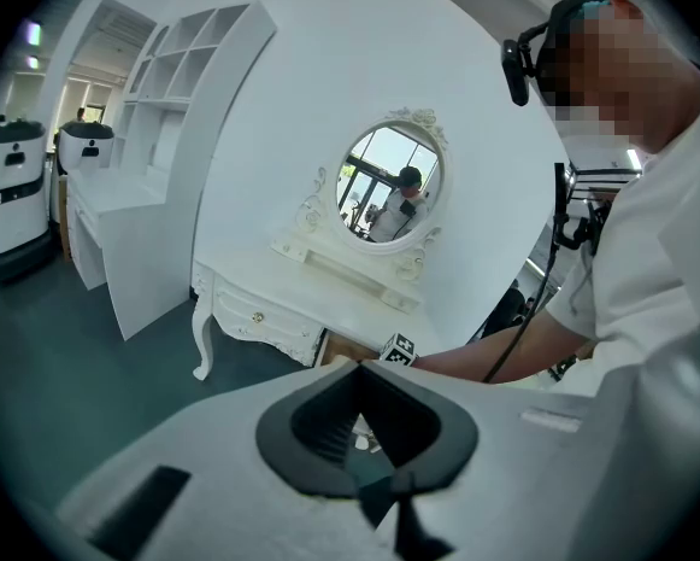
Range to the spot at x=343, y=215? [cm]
82.5 cm

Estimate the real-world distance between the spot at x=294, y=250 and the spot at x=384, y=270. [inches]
17.0 in

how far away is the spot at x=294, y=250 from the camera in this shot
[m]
0.770 m

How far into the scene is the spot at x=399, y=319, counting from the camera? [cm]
76.7 cm

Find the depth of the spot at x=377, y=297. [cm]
83.6 cm

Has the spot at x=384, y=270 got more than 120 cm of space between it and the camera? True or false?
false

